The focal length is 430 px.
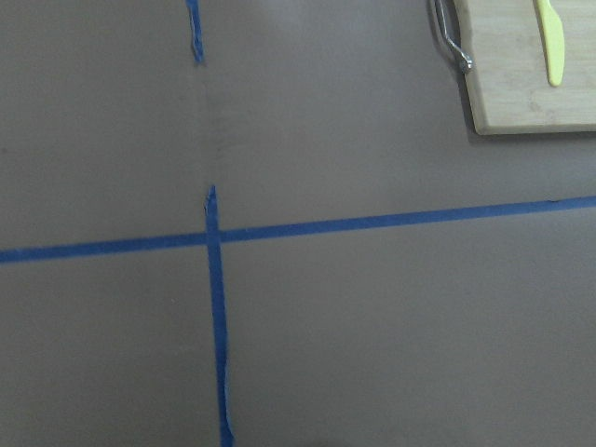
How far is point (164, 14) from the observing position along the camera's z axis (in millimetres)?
356

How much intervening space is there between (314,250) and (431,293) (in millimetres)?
104

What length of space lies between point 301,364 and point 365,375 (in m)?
0.051

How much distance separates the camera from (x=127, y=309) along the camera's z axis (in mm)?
310

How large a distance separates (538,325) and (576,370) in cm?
5.1

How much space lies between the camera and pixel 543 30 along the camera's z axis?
16.06 inches

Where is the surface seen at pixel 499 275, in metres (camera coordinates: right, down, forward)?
(0.172, 0.042, 0.371)

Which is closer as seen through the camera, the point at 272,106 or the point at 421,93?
the point at 272,106

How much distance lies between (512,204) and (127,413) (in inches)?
13.92

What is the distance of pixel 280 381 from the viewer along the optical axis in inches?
12.68

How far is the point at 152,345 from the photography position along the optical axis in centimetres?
30.9

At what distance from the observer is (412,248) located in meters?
0.360

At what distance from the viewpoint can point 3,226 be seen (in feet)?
1.000

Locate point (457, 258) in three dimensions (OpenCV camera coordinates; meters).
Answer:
(0.134, 0.027, 0.366)

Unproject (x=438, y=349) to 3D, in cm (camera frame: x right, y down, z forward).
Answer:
(11.3, 10.0, 34.9)

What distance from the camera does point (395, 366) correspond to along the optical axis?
0.340 metres

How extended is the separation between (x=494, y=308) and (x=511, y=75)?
21.0 centimetres

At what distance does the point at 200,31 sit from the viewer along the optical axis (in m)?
0.359

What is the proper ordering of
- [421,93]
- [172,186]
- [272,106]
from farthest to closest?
[421,93], [272,106], [172,186]

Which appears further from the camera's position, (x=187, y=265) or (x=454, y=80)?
(x=454, y=80)

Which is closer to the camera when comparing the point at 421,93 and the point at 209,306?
the point at 209,306

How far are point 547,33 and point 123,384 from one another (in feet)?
1.550

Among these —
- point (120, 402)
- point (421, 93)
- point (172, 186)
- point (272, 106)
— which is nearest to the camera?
point (120, 402)
